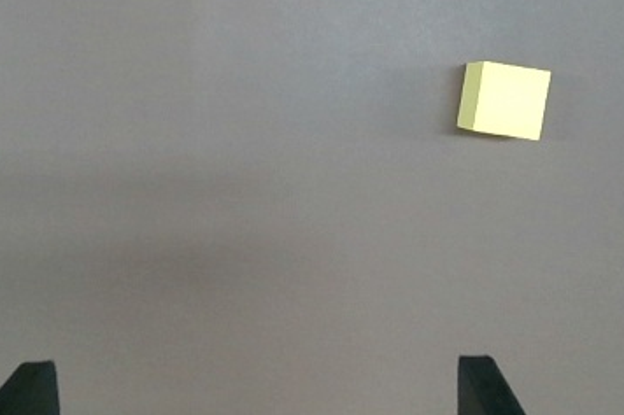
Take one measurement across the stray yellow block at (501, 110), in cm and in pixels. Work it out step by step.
Real span ~ 6.1 cm
Edges: (498, 135), (509, 66)
Apparent span = sqrt((509 - 498)**2 + (135 - 66)**2) = 70 px
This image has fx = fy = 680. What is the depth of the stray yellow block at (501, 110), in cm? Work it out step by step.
Depth = focal length * real span / apparent span = 680 * 6.1 / 70 = 59.3 cm
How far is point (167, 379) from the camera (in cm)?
66.8
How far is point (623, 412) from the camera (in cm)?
67.8
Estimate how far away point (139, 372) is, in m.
0.67
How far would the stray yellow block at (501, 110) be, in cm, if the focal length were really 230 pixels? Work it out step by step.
Depth = focal length * real span / apparent span = 230 * 6.1 / 70 = 20.0 cm
